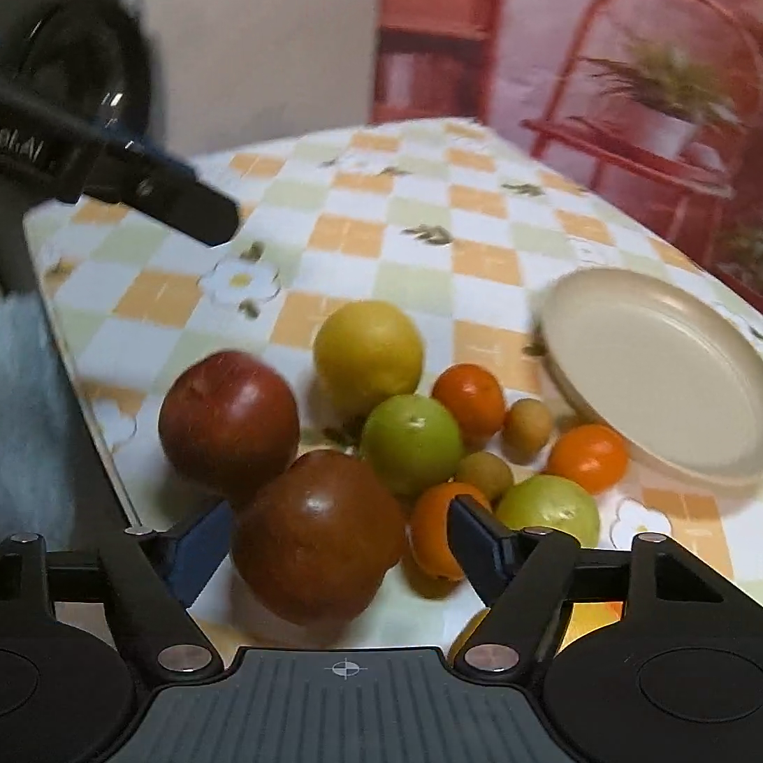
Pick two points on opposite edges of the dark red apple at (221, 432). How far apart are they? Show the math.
Real size ≈ 5.7 cm
Endpoints: (181, 474), (279, 375)
Size in pixels = √((279 - 181)² + (474 - 375)²) = 139 px
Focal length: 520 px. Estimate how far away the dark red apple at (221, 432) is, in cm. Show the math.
Distance from the camera = focal length × real size / size in pixels = 520 × 5.7 / 139 = 21.3 cm
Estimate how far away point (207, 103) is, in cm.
118.9
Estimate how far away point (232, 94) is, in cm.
116.7
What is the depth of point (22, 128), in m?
0.100
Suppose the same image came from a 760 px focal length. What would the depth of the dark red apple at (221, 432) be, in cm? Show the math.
Distance from the camera = focal length × real size / size in pixels = 760 × 5.7 / 139 = 31.2 cm
